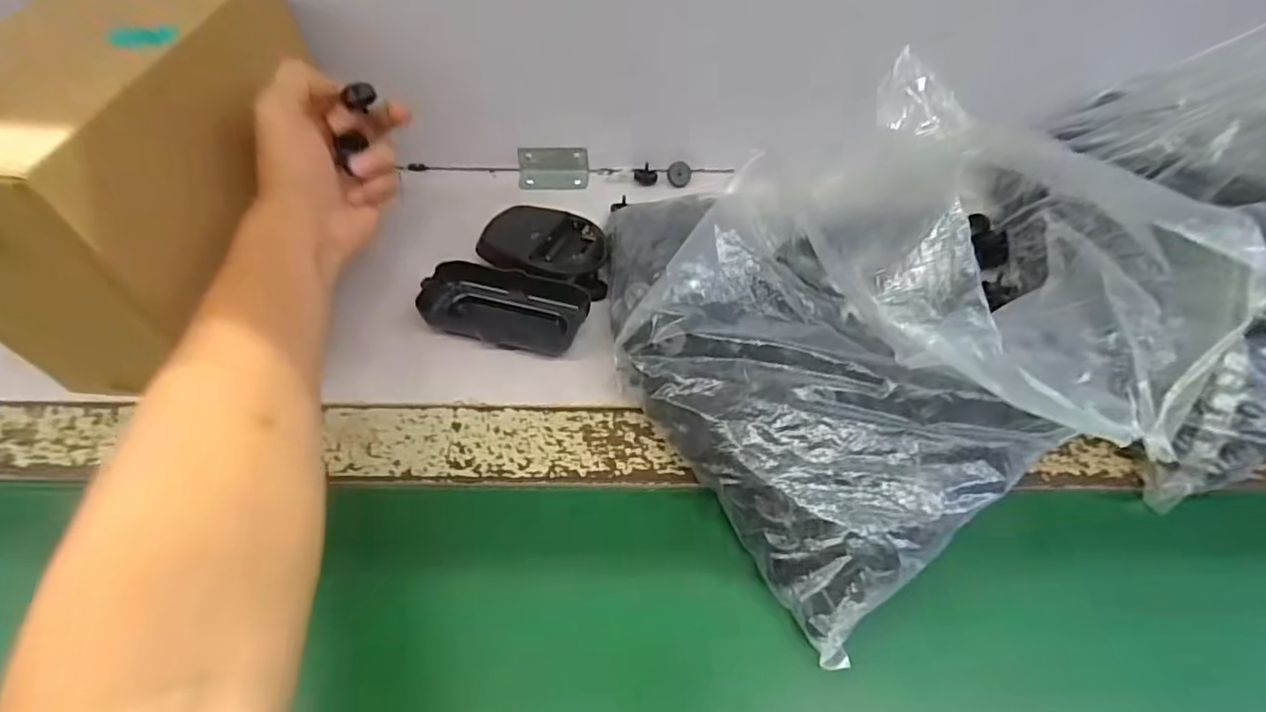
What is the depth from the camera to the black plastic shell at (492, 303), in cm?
37.8
